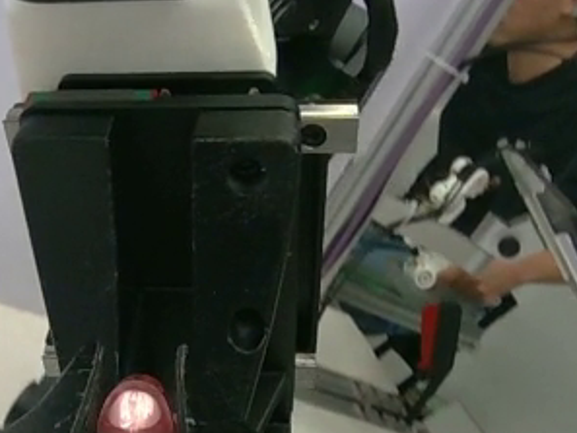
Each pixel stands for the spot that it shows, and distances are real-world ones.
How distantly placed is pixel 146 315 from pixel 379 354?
1.289m

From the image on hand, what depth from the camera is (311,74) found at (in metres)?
0.235

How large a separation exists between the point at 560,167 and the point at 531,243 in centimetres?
64.2

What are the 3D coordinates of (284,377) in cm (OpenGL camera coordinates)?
(-0.1, -4.3, -19.9)

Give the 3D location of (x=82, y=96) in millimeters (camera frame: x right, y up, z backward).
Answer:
(-45, 26, -163)

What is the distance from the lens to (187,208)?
6.73 inches

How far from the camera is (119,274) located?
163 mm

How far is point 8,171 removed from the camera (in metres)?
0.698

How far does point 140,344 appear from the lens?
18.1cm

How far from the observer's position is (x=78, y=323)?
0.163 metres

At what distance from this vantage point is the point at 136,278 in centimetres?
17.9

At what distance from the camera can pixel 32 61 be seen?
6.55 inches

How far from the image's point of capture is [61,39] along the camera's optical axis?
164 millimetres

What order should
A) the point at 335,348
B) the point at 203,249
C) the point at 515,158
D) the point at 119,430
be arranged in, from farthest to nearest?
the point at 335,348 → the point at 515,158 → the point at 203,249 → the point at 119,430

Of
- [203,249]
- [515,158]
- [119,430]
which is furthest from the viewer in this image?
[515,158]

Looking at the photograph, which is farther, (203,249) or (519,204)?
(519,204)

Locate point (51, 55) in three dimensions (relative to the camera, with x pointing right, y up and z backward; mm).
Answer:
(-53, 36, -166)

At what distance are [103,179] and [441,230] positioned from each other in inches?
28.83

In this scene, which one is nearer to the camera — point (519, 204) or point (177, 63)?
point (177, 63)

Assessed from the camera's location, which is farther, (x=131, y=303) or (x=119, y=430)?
(x=131, y=303)

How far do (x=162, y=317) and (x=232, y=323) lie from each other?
0.026 metres

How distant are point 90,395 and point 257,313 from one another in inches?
2.25

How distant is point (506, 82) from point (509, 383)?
158.2 cm
